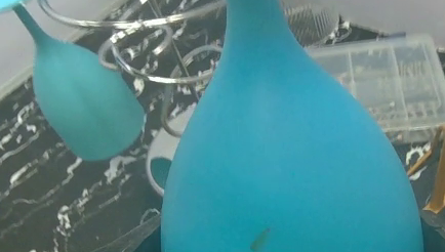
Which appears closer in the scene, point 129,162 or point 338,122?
point 338,122

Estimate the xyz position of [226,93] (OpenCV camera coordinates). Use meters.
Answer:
(0.001, -0.007, 0.095)

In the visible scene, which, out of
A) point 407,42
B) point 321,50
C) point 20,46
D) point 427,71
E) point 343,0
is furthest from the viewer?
point 20,46

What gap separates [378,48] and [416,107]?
102 mm

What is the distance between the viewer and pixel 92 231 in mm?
507

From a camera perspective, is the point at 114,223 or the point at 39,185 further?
the point at 39,185

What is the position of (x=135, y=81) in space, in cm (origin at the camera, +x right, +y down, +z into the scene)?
(-11.7, -6.1, 66.0)

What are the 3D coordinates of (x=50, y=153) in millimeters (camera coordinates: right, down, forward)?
(-212, 36, 607)

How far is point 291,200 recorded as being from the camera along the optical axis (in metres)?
0.088

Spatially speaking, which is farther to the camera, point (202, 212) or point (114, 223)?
point (114, 223)

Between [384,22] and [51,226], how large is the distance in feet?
1.576

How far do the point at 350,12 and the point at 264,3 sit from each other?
568 millimetres

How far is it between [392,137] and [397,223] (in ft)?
1.269

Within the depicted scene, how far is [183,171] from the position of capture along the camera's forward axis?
0.336ft

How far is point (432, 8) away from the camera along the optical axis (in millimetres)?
521

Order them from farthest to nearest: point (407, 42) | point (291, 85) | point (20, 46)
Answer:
point (20, 46) > point (407, 42) > point (291, 85)

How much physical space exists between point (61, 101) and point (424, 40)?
39.3 centimetres

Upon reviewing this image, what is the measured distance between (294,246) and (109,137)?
37.8cm

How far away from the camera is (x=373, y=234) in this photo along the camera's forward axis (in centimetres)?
9.1

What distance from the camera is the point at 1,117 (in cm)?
68.0

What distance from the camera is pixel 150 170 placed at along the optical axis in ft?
1.702

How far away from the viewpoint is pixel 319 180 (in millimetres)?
88

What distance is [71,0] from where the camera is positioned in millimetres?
856
